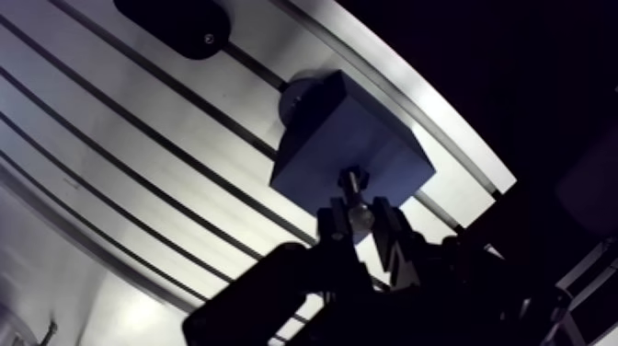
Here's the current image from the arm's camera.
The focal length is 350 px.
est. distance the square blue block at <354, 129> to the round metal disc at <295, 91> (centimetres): 7.0
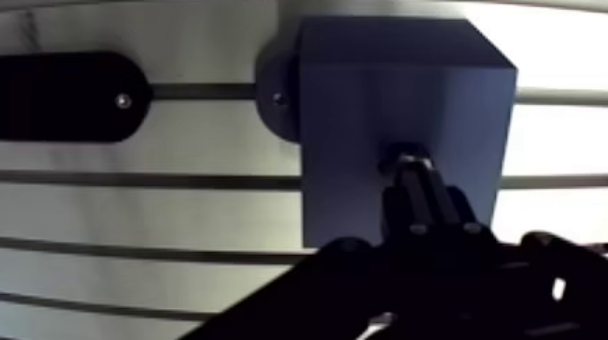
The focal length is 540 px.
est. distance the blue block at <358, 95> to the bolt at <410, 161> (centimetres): 2.8
